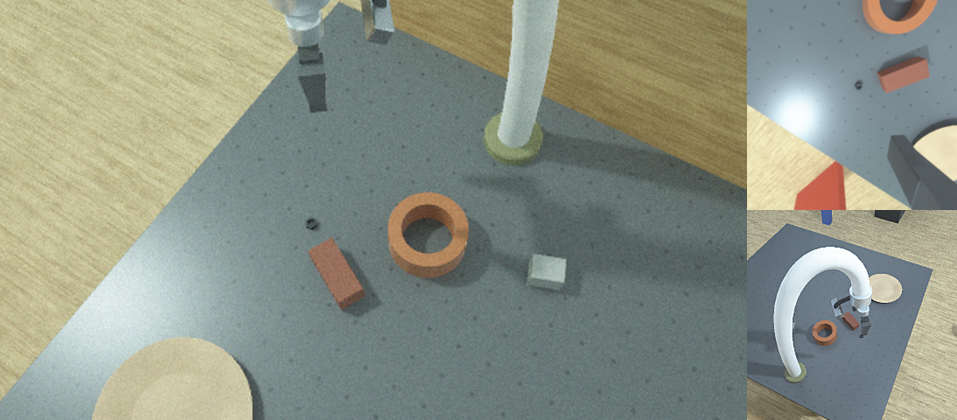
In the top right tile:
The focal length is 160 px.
distance left right from fingers to the block? I need it in cm. Roughly is fine. Say it as you would aloud.
Sixteen centimetres right
Hey, is the nut within 42 centimetres of your fingertips right now? Write 1 for yes and 0 for no.
1
How much approach distance remains between the fingertips and the block? I need it in cm. Roughly is fine. Say it as you would aloud.
Twenty-three centimetres
